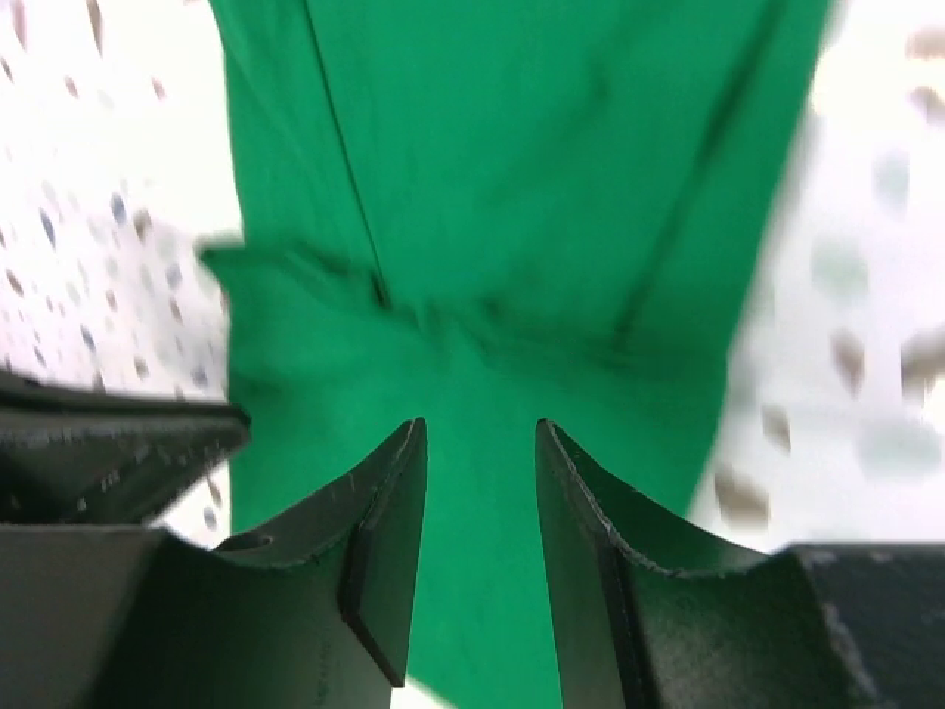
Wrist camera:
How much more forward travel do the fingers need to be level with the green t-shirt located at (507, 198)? ~8.1 centimeters
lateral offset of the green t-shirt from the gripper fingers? right: 0.9 centimeters
